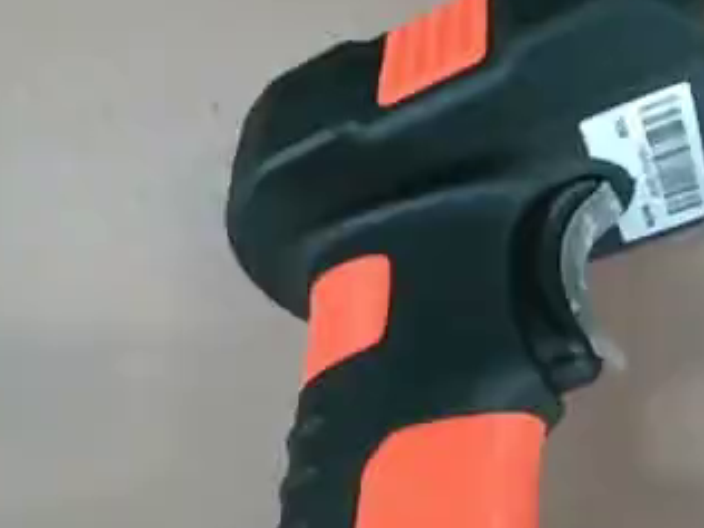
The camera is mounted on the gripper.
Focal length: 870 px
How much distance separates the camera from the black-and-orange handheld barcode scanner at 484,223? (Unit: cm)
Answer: 14.0 cm
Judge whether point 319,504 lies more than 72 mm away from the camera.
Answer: Yes
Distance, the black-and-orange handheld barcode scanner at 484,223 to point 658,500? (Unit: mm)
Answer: 115 mm
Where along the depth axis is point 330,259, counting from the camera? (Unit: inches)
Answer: 6.0 in
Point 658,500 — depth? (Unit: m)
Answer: 0.213 m
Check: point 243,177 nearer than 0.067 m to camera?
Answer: No
